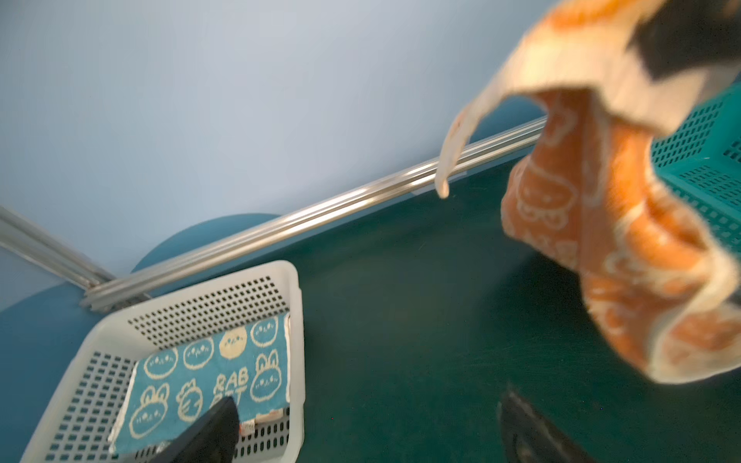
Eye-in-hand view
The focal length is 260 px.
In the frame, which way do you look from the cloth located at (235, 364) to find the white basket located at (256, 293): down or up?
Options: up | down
up

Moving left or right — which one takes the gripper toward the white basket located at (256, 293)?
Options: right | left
left

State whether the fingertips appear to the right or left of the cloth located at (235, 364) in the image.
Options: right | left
right

